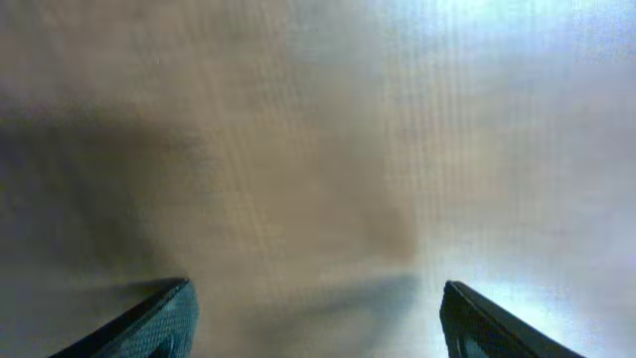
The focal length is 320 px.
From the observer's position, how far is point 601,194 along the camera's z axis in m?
0.10

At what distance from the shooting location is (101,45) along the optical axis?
0.240 feet

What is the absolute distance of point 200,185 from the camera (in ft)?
0.28

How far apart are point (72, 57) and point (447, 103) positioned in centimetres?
9.3

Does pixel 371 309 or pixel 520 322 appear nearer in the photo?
pixel 520 322

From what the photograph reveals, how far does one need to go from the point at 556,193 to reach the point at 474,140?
3.6 cm

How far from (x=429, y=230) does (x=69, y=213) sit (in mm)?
103

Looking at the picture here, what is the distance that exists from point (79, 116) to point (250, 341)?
8.3 cm

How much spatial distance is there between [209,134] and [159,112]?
13mm

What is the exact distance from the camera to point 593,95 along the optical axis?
0.303 feet

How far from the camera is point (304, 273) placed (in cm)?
10.0

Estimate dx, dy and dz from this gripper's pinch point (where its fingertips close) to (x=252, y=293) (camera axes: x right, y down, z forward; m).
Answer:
(-0.019, 0.001, 0.006)

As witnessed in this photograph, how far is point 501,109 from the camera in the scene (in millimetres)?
90

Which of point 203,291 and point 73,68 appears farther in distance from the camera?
point 203,291

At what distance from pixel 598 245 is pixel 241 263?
12.2 cm

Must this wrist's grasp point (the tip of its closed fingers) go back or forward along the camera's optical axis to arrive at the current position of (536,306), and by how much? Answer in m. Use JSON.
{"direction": "forward", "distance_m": 0.023}

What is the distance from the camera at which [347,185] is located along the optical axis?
9.2 cm

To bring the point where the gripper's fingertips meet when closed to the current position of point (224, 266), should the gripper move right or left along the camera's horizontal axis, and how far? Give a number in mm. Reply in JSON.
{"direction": "left", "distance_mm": 27}

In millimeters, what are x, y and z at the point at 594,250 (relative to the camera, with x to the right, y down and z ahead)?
(98, 25, 112)

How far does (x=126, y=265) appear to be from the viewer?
0.301 feet

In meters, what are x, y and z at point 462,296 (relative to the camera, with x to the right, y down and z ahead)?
(0.037, 0.030, 0.081)

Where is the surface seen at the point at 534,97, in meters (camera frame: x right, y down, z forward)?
(0.062, -0.023, 0.090)

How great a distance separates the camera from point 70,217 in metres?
0.09

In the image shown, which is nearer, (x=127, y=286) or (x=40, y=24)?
(x=40, y=24)

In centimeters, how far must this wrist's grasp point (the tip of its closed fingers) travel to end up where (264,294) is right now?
1.7
